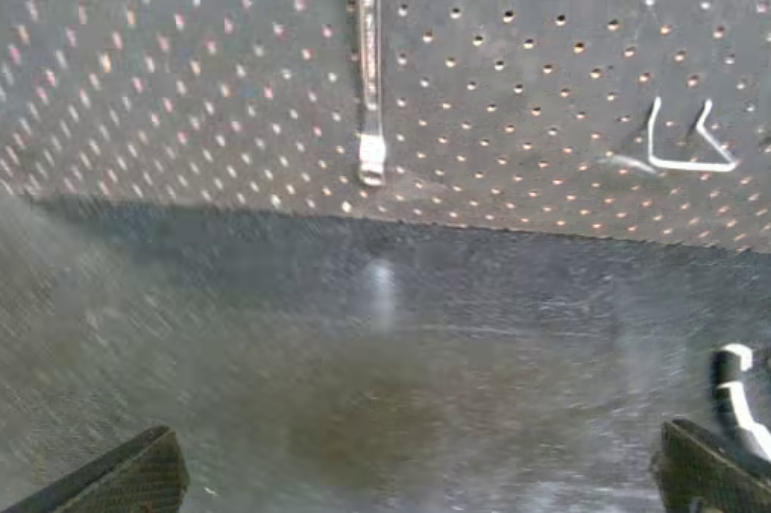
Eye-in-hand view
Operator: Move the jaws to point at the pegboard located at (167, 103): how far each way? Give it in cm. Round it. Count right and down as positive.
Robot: -16, -3
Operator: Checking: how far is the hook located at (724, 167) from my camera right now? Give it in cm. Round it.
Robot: 30
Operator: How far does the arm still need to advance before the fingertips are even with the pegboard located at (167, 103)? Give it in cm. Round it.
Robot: 24
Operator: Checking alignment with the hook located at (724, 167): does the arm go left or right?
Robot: right
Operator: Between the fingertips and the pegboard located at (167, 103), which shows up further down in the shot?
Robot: the fingertips
